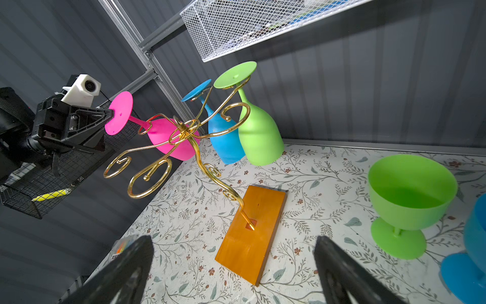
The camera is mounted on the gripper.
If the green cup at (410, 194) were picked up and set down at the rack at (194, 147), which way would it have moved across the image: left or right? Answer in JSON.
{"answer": "left"}
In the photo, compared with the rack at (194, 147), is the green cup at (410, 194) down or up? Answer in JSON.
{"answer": "down"}
